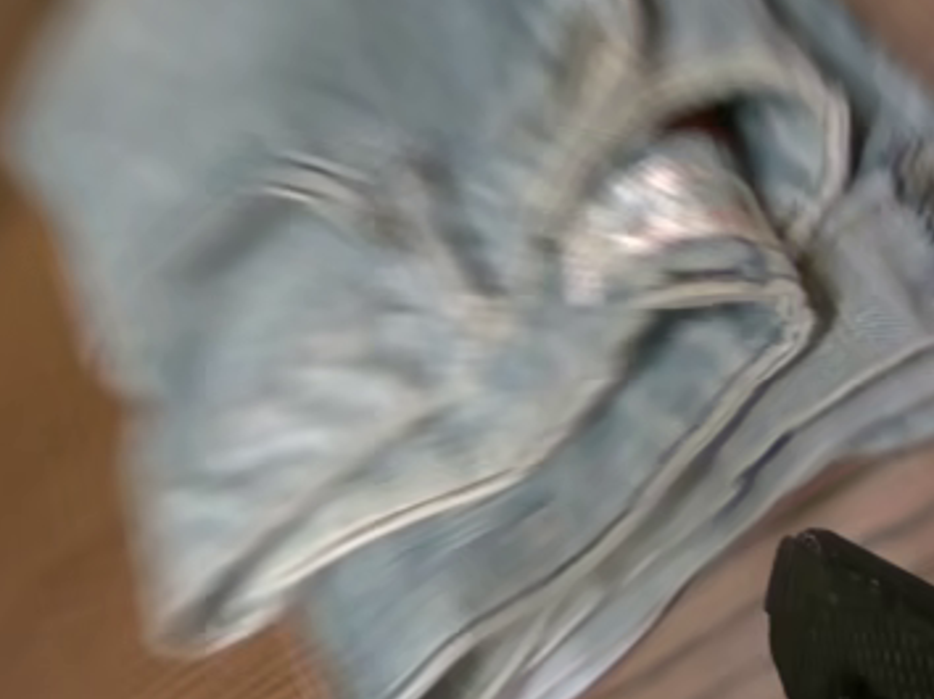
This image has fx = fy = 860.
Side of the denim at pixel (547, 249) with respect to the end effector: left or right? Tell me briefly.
Confirmed: right.
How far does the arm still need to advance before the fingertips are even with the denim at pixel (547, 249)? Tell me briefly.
Approx. 8 centimeters.
